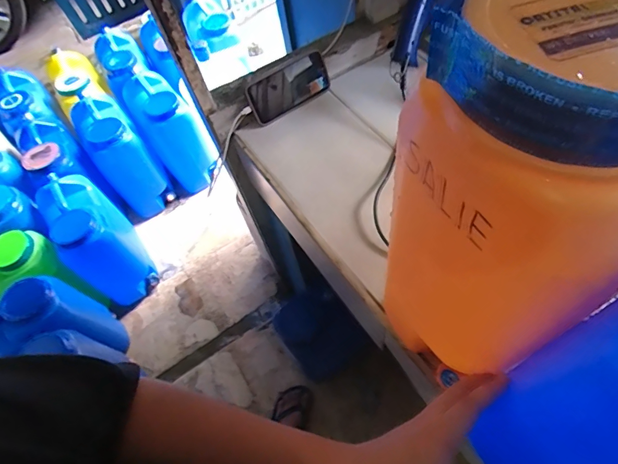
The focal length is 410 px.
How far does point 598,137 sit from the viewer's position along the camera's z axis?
149 mm

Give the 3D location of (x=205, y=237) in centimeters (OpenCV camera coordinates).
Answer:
(-42.5, 2.3, 172.2)

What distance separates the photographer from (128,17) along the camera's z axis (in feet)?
7.361

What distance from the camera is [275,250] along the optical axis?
3.430 feet

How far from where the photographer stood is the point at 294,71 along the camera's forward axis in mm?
739

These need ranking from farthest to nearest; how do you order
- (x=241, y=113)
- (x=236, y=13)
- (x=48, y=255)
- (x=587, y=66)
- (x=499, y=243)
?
1. (x=236, y=13)
2. (x=48, y=255)
3. (x=241, y=113)
4. (x=499, y=243)
5. (x=587, y=66)

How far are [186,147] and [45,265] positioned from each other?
24.51 inches

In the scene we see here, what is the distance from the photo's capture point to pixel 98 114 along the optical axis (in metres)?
1.503

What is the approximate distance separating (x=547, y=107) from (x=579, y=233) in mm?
64

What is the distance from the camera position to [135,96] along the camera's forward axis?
1.576 metres

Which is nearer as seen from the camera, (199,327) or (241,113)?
(241,113)

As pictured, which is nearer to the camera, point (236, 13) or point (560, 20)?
point (560, 20)

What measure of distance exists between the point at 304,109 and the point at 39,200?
1067 mm

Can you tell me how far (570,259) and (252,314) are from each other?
52.76 inches

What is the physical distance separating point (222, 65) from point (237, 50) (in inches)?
3.92

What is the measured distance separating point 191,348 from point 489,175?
1392 millimetres

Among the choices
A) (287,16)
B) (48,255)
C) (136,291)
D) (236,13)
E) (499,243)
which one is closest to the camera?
(499,243)

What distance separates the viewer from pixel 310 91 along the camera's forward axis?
0.772m

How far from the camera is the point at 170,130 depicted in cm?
149.5

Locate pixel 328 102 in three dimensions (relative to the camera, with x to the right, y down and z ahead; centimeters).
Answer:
(3.9, -24.9, 78.0)

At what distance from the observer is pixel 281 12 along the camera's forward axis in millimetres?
1077

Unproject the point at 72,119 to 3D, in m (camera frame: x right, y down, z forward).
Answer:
(-0.862, -0.410, 1.562)
